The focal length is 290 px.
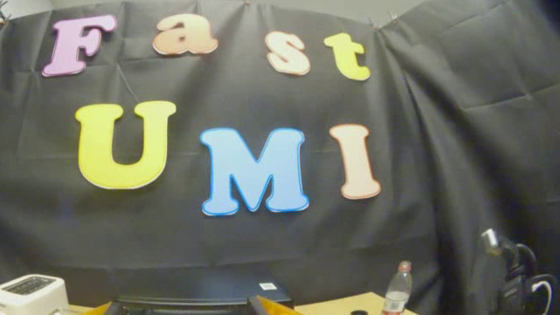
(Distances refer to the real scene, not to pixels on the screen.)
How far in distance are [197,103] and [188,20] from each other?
48.8cm

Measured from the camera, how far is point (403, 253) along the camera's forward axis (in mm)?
1007

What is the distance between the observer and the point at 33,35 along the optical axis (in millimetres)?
763

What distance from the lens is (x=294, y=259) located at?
894mm

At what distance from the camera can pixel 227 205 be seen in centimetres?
87.3

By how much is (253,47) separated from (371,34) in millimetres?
758

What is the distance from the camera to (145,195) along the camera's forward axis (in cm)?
78.6

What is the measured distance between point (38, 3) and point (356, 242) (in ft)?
9.561

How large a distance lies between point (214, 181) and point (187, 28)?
75.0 cm

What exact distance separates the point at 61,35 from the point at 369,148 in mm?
1408

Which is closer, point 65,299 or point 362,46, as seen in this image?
point 65,299

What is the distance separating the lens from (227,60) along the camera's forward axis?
1.032 meters

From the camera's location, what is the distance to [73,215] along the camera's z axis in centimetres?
67.4

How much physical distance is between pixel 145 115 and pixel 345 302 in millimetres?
1011

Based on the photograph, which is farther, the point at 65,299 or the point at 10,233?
the point at 10,233

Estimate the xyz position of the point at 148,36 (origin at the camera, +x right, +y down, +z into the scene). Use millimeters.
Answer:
(-490, -587, 960)

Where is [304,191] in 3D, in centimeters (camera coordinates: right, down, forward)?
(8.9, 13.1, 97.6)

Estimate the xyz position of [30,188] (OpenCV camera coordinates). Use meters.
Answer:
(-0.787, 0.107, 0.625)

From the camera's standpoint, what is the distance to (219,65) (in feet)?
3.327

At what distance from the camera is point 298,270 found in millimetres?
886

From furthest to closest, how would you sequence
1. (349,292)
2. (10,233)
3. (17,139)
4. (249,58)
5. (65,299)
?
(249,58), (349,292), (17,139), (10,233), (65,299)

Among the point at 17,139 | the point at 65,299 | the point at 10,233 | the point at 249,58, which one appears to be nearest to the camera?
the point at 65,299

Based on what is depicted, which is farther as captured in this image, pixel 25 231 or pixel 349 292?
pixel 349 292
